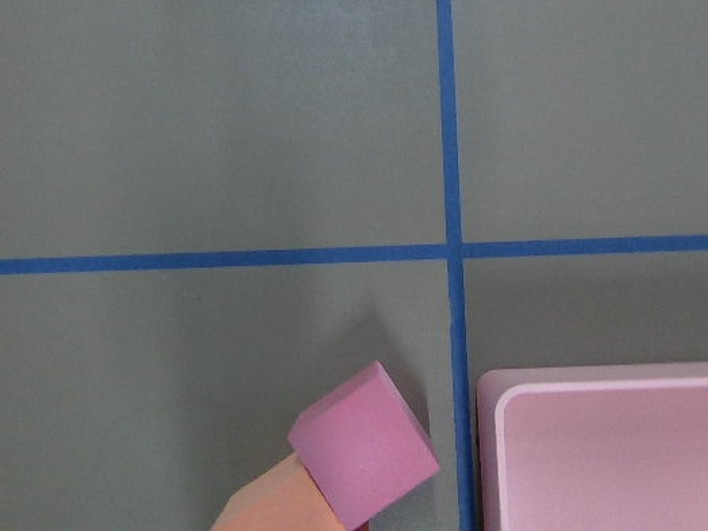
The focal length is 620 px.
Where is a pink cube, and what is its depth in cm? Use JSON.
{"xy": [362, 443], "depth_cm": 31.8}
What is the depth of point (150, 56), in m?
0.42
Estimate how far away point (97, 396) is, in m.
0.40
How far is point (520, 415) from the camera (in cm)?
38.8
